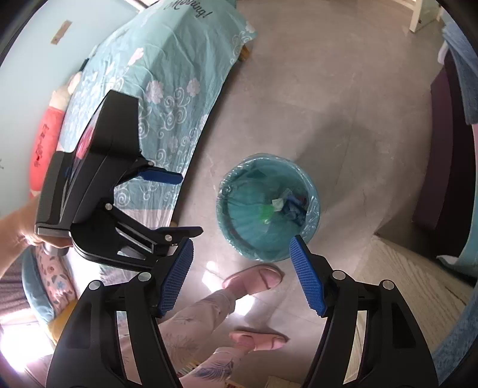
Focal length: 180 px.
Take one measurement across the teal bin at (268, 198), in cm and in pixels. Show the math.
Real span: about 23.7 cm
Opposite edges: (226, 240), (308, 175)
Apparent span = sqrt((308 - 226)^2 + (240 - 175)^2) = 105 px
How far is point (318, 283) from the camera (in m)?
0.074
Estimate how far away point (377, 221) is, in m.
0.506
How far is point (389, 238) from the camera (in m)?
0.481
